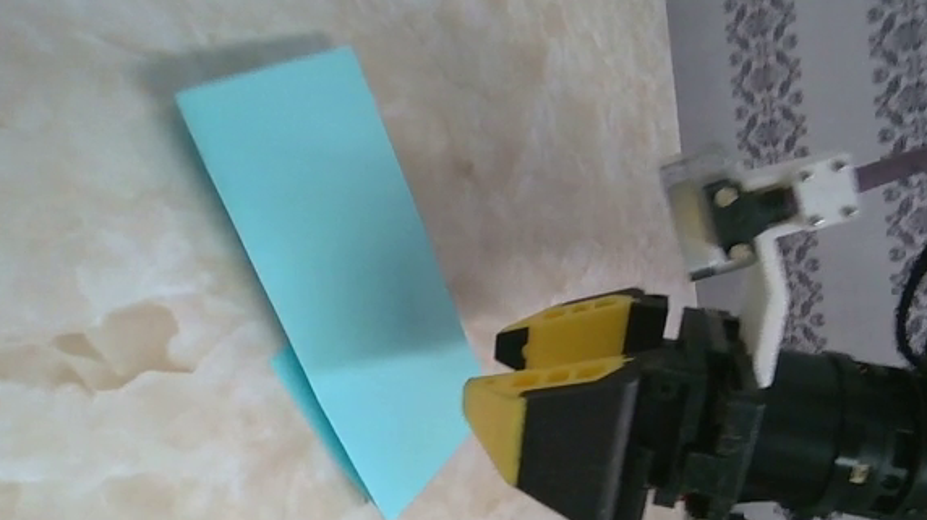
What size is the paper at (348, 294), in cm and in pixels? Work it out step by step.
Actual size: about 19.3 cm
Opposite edges: (261, 69), (423, 486)
Apparent size = sqrt((423 - 261)^2 + (486 - 69)^2) = 447 px
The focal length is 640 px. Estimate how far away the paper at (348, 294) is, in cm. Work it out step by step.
Depth = focal length * actual size / apparent size = 640 * 19.3 / 447 = 27.6 cm
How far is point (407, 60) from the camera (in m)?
0.336
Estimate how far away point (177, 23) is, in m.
0.235
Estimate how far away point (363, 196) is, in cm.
28.2
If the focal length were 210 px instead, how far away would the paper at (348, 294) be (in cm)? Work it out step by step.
Depth = focal length * actual size / apparent size = 210 * 19.3 / 447 = 9.1 cm
